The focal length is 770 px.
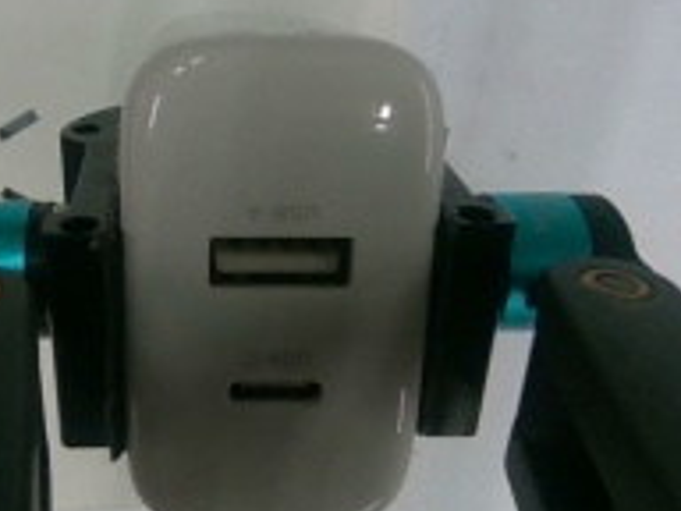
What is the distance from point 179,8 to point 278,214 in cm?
6.4

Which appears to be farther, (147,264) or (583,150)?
(583,150)

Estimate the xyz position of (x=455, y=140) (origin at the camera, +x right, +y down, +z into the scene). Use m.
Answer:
(0.025, -0.027, 0.185)

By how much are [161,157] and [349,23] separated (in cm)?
7.1

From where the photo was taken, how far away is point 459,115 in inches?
7.25

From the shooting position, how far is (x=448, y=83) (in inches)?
7.15

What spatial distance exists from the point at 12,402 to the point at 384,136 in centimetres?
4.7

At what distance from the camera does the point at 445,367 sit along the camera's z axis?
9.6 cm

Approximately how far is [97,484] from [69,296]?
0.242 feet

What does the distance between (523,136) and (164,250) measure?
4.93 inches

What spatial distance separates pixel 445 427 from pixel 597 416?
0.030m

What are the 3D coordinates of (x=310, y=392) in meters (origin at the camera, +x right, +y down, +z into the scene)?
(-0.004, 0.016, 0.093)

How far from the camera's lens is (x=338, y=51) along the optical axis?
83 millimetres

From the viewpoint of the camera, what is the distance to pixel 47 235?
3.17 inches

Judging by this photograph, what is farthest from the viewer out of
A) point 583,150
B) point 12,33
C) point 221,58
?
point 583,150

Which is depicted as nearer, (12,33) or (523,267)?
(523,267)

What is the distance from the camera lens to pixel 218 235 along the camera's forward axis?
0.085 metres

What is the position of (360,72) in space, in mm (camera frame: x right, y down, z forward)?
(2, -19, 83)

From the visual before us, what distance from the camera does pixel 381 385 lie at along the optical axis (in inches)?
3.71

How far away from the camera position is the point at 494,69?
0.184 metres

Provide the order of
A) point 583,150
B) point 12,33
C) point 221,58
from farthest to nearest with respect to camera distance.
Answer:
point 583,150 > point 12,33 > point 221,58

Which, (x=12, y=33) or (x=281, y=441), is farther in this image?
(x=12, y=33)

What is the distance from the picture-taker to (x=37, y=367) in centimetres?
6.6
